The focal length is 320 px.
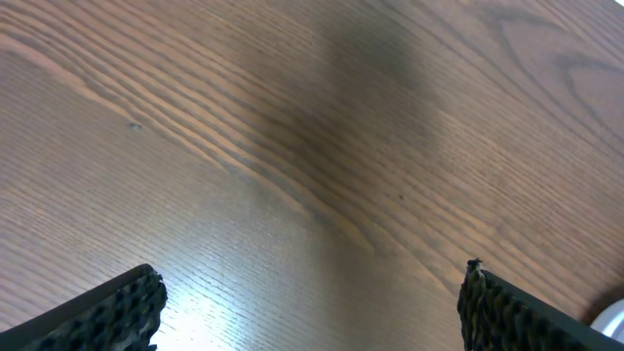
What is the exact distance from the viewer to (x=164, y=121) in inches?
9.87

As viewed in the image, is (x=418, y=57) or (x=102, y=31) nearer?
(x=102, y=31)

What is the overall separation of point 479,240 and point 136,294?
0.276m

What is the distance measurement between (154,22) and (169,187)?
0.449 feet

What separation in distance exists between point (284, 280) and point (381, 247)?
3.34 inches

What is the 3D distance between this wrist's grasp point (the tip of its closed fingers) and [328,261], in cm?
16.7

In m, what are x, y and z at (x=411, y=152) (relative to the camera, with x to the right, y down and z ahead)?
(0.086, -0.020, 0.279)

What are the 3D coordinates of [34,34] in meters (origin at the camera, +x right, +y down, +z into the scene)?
(-0.217, -0.110, 0.243)

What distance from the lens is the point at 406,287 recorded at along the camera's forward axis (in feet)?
0.870

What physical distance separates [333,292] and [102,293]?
20.5 cm

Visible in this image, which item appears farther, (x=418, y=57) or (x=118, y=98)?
(x=418, y=57)

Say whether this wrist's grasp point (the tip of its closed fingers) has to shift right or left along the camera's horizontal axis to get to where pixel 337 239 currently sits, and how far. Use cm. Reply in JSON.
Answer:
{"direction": "right", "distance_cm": 2.0}

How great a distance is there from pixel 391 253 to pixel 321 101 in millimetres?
141

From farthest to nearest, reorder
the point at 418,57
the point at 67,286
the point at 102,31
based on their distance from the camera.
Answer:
the point at 418,57 > the point at 102,31 > the point at 67,286

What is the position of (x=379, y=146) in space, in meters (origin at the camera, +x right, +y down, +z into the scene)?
(0.057, -0.025, 0.275)

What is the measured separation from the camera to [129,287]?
0.082 metres

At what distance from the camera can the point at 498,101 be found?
11.72 inches

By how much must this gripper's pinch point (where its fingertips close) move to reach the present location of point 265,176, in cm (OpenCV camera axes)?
(-3.8, -3.3, 16.3)

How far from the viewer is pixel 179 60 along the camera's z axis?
25.8cm

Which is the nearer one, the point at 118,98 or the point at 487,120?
the point at 118,98

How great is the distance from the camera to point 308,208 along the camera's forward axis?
0.854 ft

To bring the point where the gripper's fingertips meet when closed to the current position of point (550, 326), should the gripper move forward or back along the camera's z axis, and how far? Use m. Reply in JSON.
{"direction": "back", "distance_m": 0.031}

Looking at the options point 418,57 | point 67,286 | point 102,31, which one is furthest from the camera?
point 418,57

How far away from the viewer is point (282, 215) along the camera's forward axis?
25.6 centimetres

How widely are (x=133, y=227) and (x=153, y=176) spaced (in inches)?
1.61

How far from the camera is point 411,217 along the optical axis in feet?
0.894

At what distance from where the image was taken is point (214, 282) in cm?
24.3
